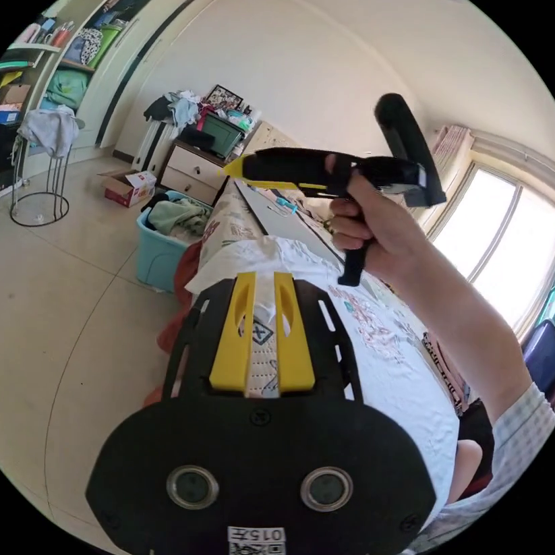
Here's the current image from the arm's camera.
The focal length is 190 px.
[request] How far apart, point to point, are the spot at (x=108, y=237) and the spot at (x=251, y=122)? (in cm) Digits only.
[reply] 176.2
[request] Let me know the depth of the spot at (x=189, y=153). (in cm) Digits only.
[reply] 132.9
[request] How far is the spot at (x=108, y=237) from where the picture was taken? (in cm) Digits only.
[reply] 78.4
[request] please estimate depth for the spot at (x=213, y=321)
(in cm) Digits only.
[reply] 8.4
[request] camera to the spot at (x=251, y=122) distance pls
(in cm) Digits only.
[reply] 157.4
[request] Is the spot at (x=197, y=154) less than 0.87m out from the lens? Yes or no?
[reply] no
